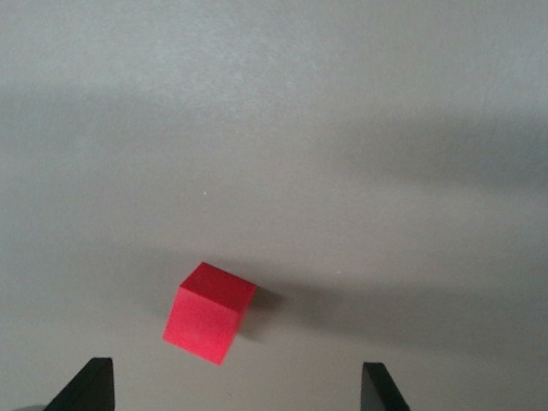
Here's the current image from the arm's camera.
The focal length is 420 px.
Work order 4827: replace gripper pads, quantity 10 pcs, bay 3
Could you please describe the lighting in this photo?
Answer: Dim and uneven, with soft shadows
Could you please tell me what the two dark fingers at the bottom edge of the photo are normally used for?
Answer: Gripping and holding objects
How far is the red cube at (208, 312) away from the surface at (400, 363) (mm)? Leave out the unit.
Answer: 113
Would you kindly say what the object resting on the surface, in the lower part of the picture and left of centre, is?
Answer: It is a red cube.
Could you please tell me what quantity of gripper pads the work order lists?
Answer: 10 pcs
